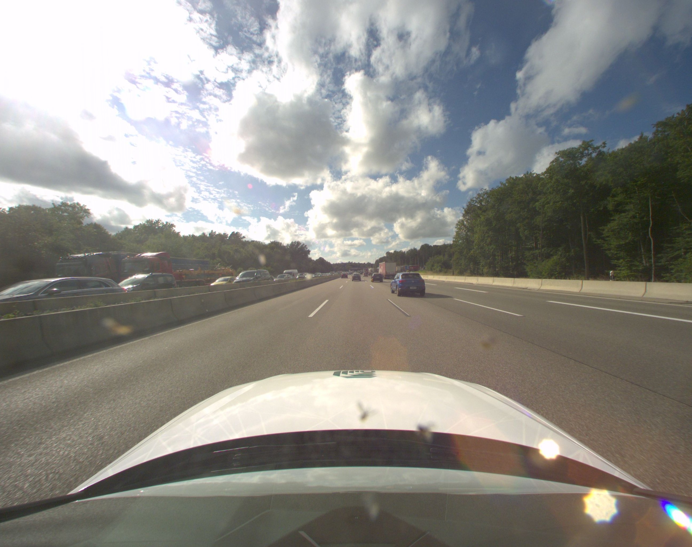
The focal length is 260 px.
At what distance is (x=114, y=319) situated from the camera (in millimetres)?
6547

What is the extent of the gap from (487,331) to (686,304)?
1095 cm

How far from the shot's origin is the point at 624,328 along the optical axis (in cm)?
656

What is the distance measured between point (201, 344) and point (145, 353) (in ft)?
3.25

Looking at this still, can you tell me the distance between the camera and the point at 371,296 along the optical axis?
56.9 ft

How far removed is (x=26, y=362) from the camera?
4647 millimetres

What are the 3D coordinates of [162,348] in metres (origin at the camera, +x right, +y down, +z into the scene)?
(-3.94, 1.58, 5.41)

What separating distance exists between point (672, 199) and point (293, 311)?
6577 centimetres

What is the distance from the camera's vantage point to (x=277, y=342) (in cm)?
584

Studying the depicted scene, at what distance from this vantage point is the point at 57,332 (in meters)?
5.29

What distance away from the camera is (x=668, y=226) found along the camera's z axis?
143 ft

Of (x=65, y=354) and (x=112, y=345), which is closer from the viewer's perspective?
(x=65, y=354)

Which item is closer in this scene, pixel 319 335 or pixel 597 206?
pixel 319 335

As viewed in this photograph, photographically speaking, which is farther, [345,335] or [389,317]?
[389,317]

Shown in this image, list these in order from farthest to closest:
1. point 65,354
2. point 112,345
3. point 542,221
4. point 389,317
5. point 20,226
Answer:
point 542,221 > point 20,226 > point 389,317 > point 112,345 > point 65,354

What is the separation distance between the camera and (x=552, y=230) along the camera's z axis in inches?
2202

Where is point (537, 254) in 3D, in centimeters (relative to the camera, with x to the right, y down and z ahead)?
(4478, -404, 6211)

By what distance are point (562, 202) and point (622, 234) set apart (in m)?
11.9

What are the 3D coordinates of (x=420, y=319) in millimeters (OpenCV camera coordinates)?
(2212, 1499, 8253)

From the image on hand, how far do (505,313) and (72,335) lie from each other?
12036mm

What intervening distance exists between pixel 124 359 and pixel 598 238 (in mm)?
70322

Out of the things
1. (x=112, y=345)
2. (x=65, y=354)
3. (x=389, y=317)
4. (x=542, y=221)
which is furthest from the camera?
(x=542, y=221)

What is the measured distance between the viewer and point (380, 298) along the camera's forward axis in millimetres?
15274
